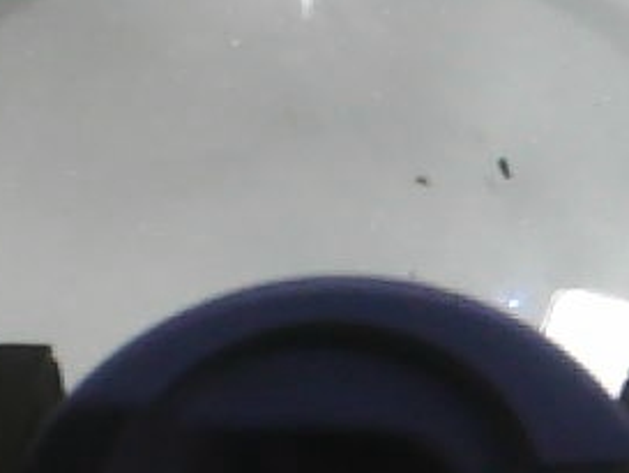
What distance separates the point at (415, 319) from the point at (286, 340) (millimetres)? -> approx. 11 millimeters
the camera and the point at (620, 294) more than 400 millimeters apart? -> no
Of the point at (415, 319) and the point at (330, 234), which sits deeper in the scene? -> the point at (330, 234)
